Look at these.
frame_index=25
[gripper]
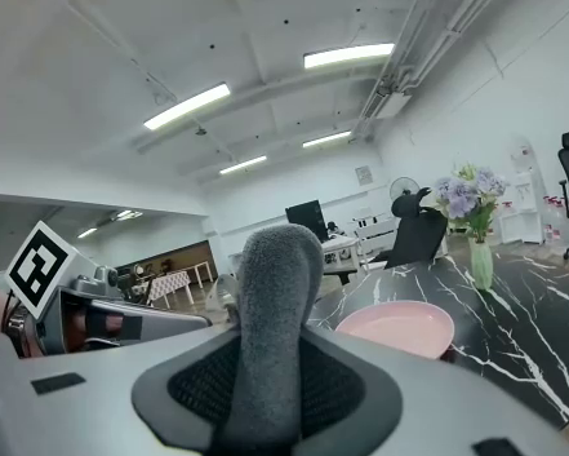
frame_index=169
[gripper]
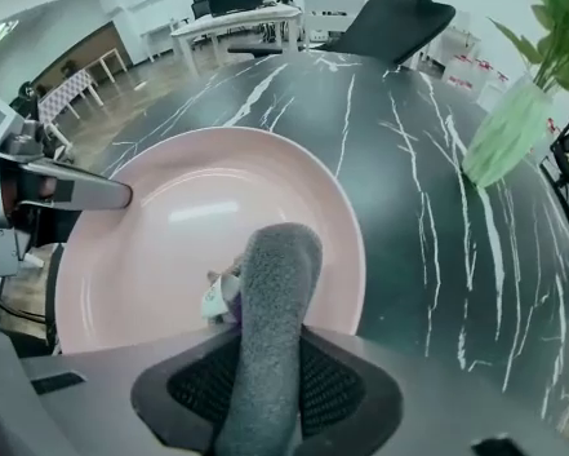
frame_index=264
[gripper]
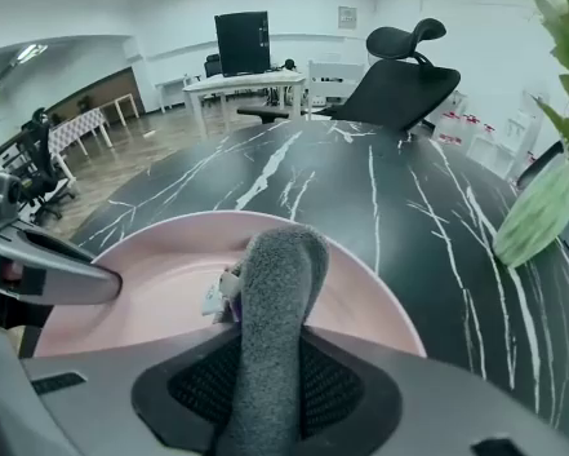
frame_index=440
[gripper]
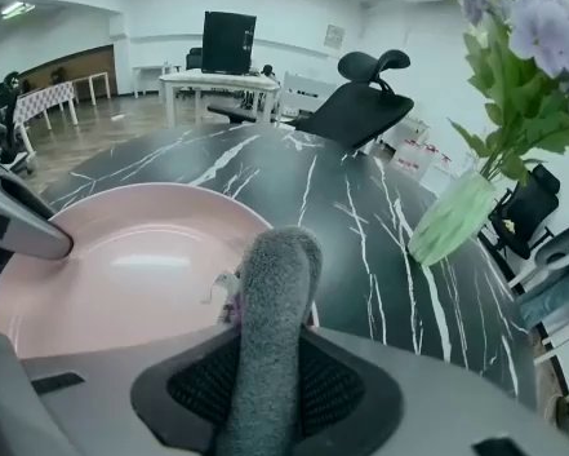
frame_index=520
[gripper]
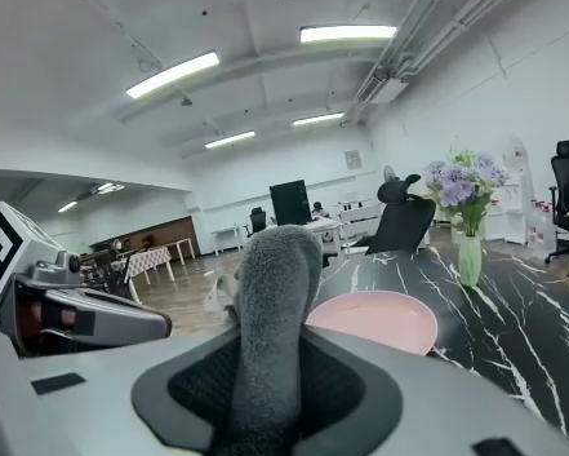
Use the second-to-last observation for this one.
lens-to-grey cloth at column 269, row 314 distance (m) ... 0.09
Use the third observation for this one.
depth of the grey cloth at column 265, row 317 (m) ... 0.09
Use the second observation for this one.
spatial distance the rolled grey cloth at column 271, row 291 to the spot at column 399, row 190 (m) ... 0.16
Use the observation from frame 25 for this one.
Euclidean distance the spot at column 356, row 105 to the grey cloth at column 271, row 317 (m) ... 5.33
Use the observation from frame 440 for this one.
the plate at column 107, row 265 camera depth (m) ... 0.13
